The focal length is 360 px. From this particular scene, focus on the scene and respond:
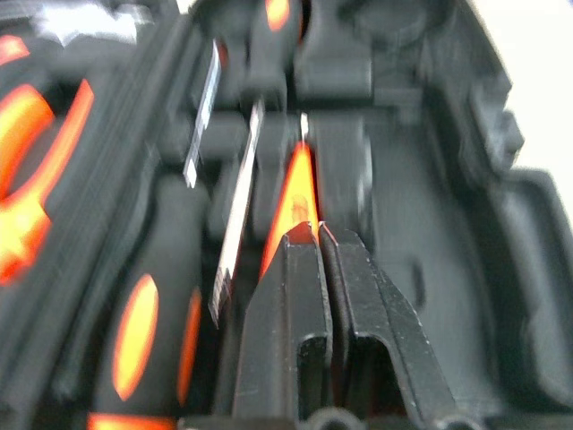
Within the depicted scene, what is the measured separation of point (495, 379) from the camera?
0.099m

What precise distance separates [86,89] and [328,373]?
156mm

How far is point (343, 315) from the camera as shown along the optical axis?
0.205 ft

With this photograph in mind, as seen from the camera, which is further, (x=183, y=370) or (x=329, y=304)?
(x=183, y=370)

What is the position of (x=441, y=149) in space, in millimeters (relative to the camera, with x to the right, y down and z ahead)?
(61, -26, 137)

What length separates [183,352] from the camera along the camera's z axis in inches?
3.84

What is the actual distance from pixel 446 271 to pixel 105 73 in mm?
162

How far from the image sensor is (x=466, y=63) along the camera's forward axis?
0.143 metres

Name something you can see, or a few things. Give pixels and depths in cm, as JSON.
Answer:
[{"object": "slim orange tester screwdriver", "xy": [301, 175], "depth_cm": 12.0}]

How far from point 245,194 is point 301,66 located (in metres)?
0.063

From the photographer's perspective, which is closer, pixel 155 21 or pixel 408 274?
pixel 408 274

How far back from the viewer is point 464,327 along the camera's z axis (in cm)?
10.7

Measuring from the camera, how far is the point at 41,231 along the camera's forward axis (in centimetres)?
11.4

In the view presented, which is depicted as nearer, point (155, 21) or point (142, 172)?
point (142, 172)

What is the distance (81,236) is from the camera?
0.366 feet

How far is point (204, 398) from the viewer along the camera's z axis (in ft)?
0.330

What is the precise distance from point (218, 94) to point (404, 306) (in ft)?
0.418

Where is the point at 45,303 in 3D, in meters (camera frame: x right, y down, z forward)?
(-0.069, 0.025, 0.101)
